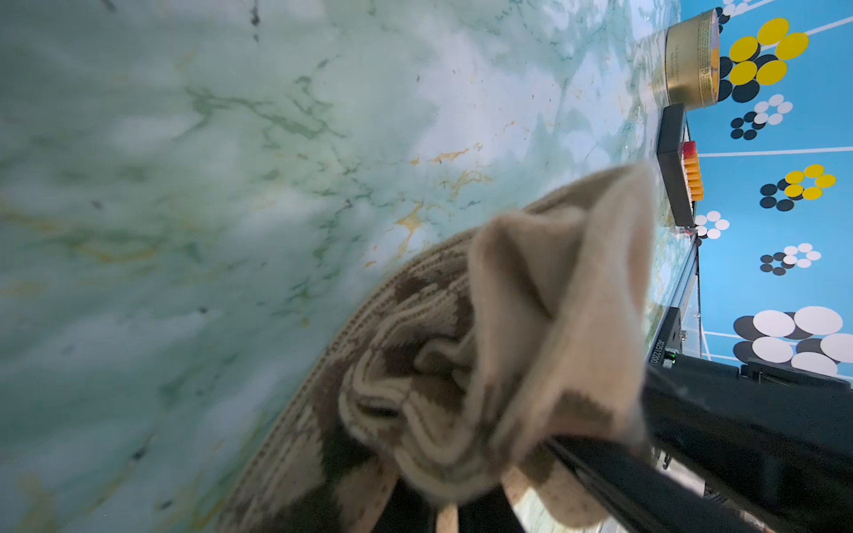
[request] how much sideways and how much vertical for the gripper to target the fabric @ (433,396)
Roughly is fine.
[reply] Left by 2 millimeters, then up by 33 millimeters
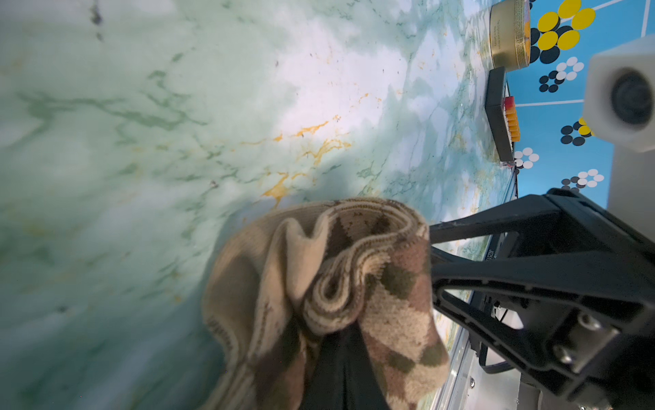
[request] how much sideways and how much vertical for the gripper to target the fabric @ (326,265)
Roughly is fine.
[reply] Left by 4 millimeters, then up by 31 millimeters
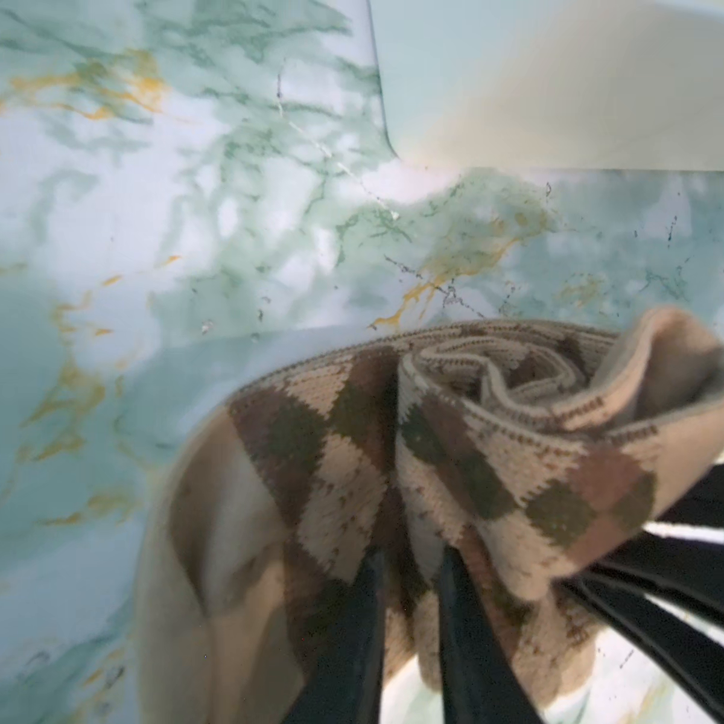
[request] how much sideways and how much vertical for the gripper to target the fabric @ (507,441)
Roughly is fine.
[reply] Right by 18 millimeters, then up by 41 millimeters
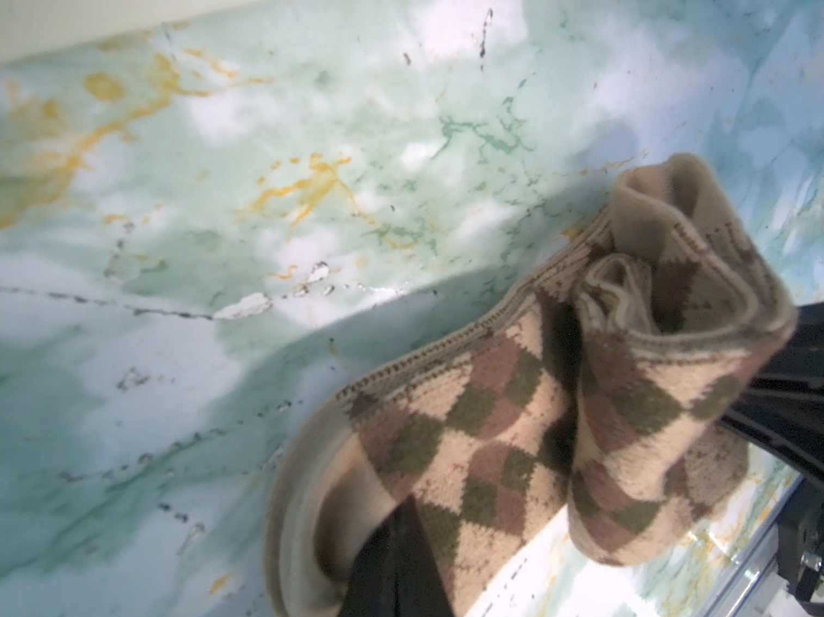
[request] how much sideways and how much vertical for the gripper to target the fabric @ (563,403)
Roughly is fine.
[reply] Right by 51 millimeters, then up by 16 millimeters
